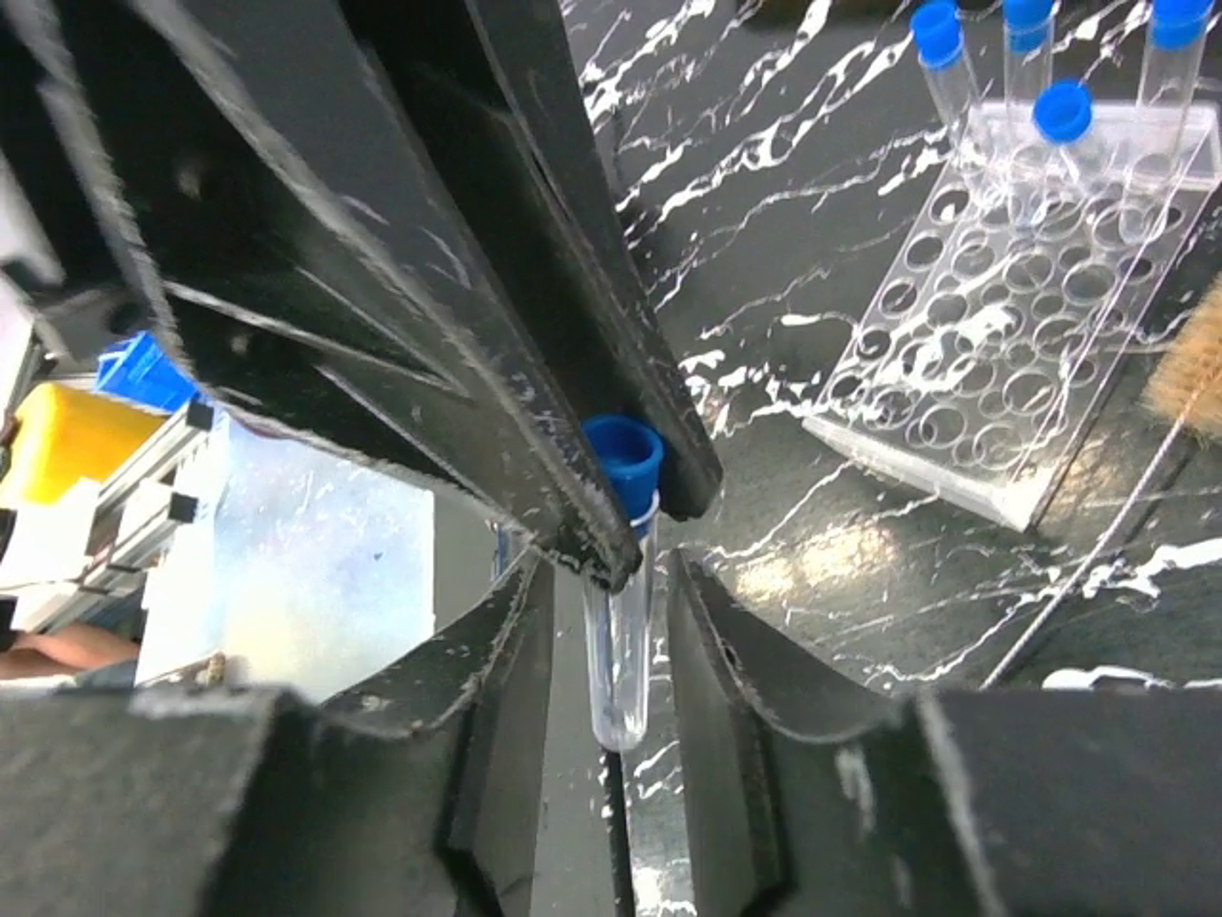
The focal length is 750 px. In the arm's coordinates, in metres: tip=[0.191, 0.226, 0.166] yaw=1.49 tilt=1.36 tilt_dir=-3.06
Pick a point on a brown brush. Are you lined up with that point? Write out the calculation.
Brown brush: pixel (1186, 383)
Spot straight below the gripper: (609, 564)
Gap right in the picture ≈ 0.105 m
Gap up in the picture ≈ 0.066 m
Picture right, in the arm's axes = (cos(yaw), sin(yaw)) = (cos(1.49), sin(1.49)) = (0.081, 0.997)
Picture up, in the arm's axes = (-sin(yaw), cos(yaw)) = (-0.997, 0.081)
Move = gap right × picture right + gap up × picture up = 0.105 × (0.081, 0.997) + 0.066 × (-0.997, 0.081) = (-0.057, 0.110) m
Goal = tip + move = (0.191, 0.226) + (-0.057, 0.110) = (0.134, 0.336) m
Distance to move = √((-0.057)² + 0.110²) = 0.124 m
Lined up (within 0.02 m)? 0.124 ≥ 0.02, so no
